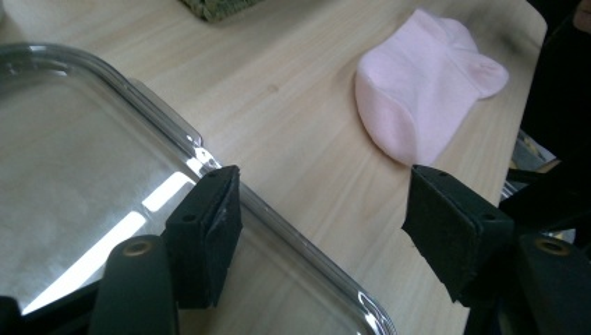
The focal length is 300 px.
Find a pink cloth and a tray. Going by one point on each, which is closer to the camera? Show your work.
Pink cloth: pixel (425, 74), depth ≈ 22.3 cm
Tray: pixel (105, 158), depth ≈ 11.5 cm
Compare the depths: 11.5 < 22.3
Closer to the camera: tray
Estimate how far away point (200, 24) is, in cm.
16.1
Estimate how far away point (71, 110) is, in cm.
11.7
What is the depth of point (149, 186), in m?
0.117
